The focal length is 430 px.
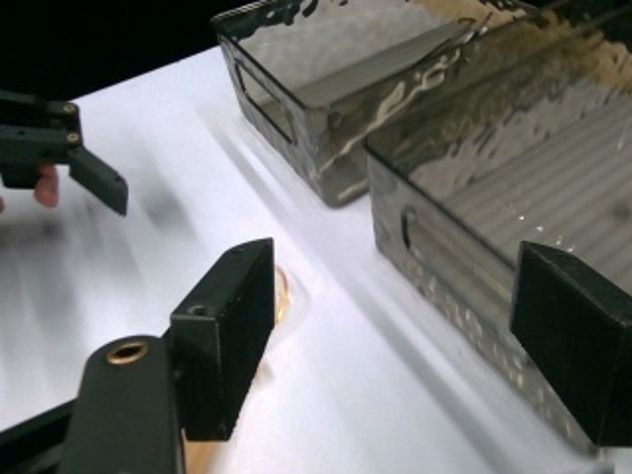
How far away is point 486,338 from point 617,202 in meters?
0.137

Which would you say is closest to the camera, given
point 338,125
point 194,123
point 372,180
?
point 372,180

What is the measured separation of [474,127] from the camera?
0.788 feet

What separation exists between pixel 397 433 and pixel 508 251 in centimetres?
11.7

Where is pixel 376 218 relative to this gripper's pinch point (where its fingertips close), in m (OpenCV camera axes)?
(0.014, -0.019, 0.116)

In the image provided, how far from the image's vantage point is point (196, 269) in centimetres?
26.7

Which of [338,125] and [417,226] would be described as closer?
[417,226]

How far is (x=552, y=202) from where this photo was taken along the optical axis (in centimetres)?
25.1

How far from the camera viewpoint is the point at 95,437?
0.052 metres

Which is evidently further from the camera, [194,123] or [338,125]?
[194,123]

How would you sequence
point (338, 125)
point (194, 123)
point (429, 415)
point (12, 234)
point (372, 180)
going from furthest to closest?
point (194, 123) > point (12, 234) > point (338, 125) > point (372, 180) > point (429, 415)

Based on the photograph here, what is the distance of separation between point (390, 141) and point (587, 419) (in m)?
0.161

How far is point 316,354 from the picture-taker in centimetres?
21.5

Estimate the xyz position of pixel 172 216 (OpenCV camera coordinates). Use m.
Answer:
(-0.097, -0.014, 0.302)

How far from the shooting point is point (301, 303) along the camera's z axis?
23.7 centimetres

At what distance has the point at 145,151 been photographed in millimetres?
360

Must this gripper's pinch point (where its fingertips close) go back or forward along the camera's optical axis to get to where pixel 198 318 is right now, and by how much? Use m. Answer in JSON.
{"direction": "back", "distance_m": 0.043}

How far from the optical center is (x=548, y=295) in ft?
0.272

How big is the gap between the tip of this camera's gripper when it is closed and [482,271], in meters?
0.065

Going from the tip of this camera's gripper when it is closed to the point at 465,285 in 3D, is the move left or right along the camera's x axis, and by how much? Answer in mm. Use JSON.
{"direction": "right", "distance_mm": 45}

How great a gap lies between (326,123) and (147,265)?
144mm

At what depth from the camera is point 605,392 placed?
67 mm

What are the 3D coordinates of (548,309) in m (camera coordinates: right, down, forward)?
(0.047, 0.015, 0.083)

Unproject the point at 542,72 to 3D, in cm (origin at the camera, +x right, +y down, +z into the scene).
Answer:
(13.3, -9.7, 24.2)

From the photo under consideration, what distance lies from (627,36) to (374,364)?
270 millimetres

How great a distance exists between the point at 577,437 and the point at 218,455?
0.151 m

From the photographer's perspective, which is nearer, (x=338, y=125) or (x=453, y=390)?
(x=453, y=390)
